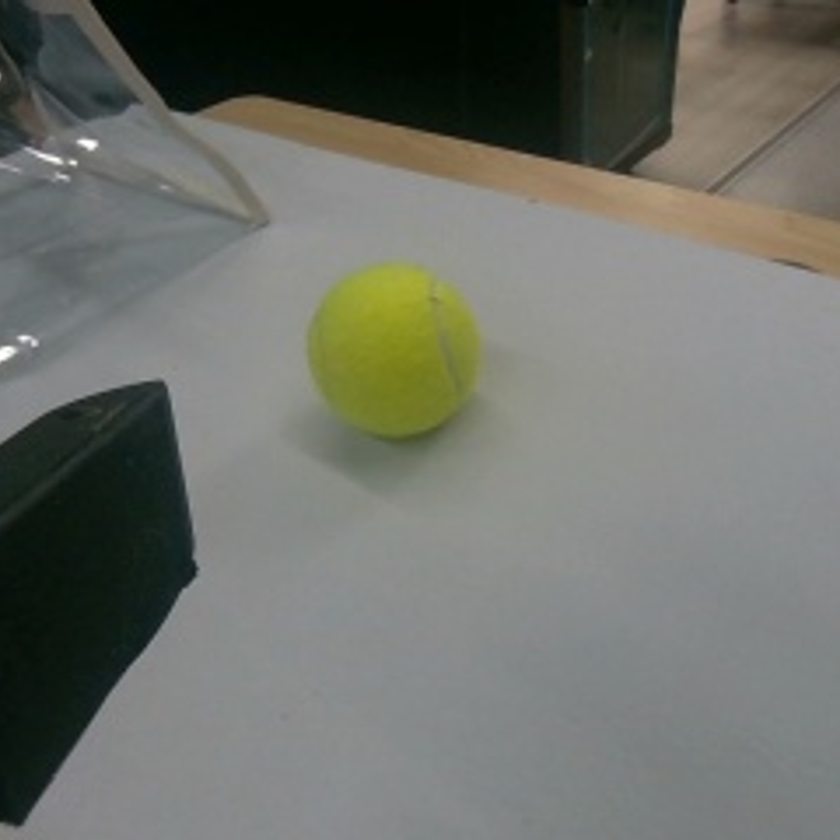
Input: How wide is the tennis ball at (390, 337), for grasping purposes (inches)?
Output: 2.4 inches.
